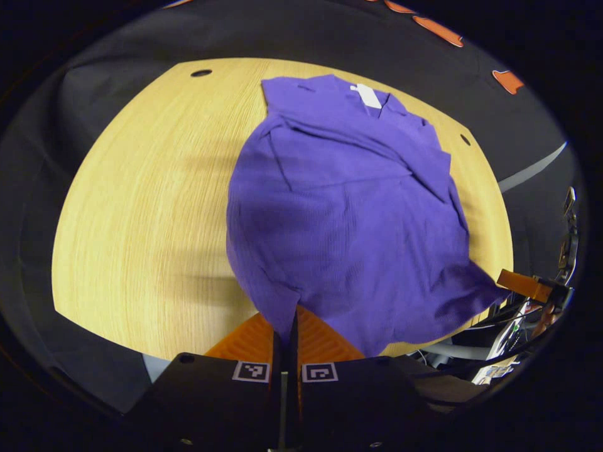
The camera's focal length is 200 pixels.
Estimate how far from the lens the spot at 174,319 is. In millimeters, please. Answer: Roughly 185 mm.
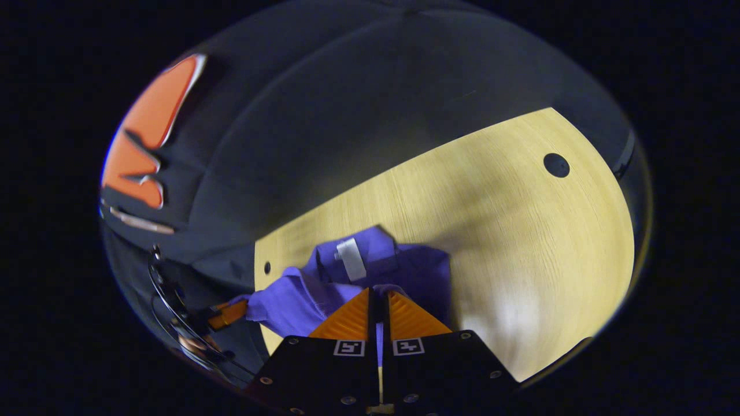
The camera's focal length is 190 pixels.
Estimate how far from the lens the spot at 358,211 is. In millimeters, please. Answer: Roughly 404 mm.
